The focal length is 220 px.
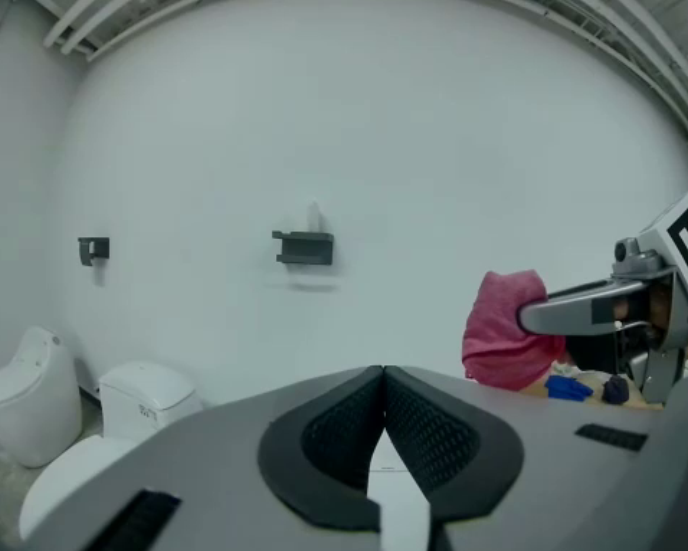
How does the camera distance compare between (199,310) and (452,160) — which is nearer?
(452,160)

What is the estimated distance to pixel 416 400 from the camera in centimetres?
7.7

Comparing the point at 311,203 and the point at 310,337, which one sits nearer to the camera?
the point at 311,203

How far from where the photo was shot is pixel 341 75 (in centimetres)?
62.7

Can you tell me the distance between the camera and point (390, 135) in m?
0.632

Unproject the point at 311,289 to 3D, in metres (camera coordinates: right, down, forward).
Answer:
(-0.106, 0.047, 0.715)

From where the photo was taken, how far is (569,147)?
0.538 m

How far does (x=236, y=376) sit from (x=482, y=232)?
1.039 meters

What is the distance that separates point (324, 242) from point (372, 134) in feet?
1.306

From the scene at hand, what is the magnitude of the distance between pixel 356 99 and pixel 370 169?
276 mm

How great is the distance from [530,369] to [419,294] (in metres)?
0.554

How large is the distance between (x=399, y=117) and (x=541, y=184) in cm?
61.1

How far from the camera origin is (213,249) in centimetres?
74.5

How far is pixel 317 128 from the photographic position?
65.8 centimetres

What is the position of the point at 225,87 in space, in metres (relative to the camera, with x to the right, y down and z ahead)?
(-0.528, -0.753, 0.683)

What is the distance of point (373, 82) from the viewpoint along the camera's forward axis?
24.26 inches

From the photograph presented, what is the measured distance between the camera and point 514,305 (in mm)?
147

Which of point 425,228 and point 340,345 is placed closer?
point 425,228

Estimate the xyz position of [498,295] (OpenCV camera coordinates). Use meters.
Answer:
(0.134, 0.020, 0.160)

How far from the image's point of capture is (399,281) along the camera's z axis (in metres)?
0.679

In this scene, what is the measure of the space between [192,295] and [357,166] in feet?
2.504
